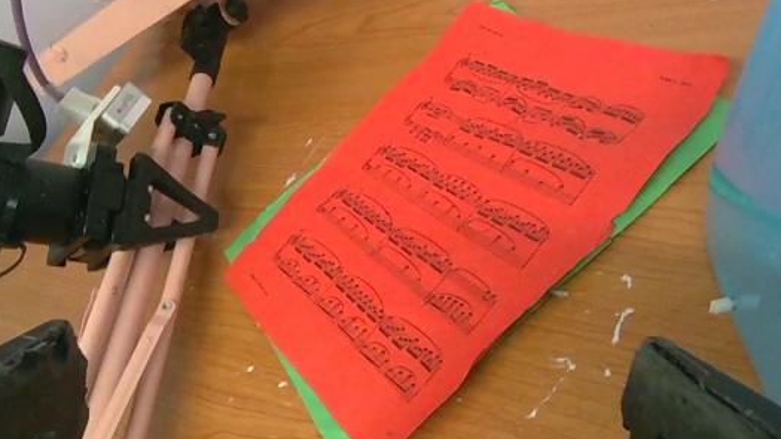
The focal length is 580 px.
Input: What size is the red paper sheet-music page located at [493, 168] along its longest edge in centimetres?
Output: 29.5 cm.
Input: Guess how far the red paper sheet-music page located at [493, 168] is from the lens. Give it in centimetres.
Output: 37.5 cm.
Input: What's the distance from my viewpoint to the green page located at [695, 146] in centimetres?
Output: 31.7 cm.
